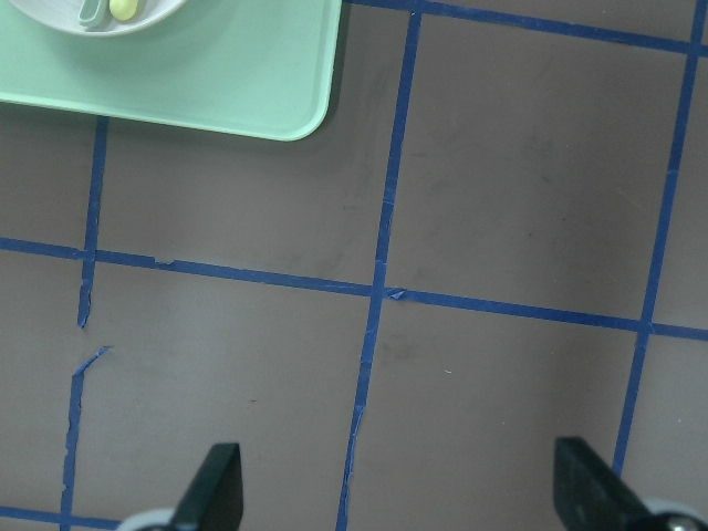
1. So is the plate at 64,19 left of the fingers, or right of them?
Left, that's it.
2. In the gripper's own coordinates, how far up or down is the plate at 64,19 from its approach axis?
9 inches up.
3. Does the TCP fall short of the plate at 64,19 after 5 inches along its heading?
Yes.
